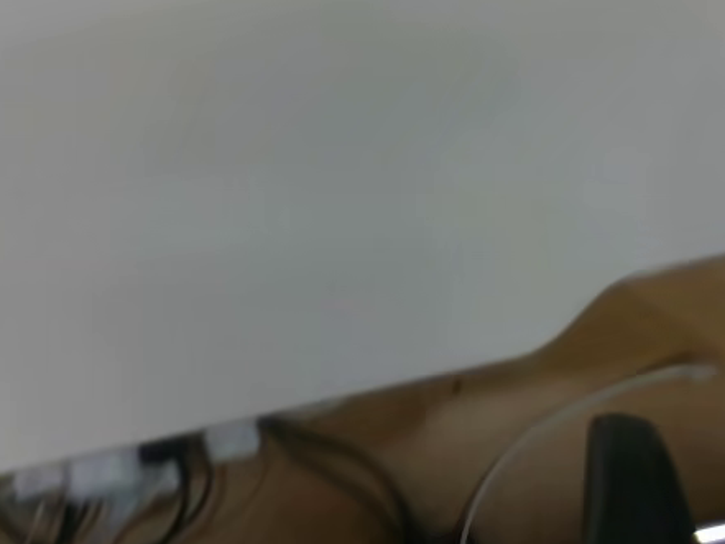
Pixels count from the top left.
The spot at pixel (x=232, y=262) lies at roughly 18.1 inches from the camera.
By my estimate, the spot at pixel (x=249, y=304) is 17.9 inches from the camera.
The spot at pixel (x=71, y=214) appears at a camera distance of 18.3 inches.
In this image, the depth of the spot at pixel (x=526, y=38) is roughly 18.4 inches.
The spot at pixel (x=558, y=275) lies at roughly 17.7 inches from the camera.
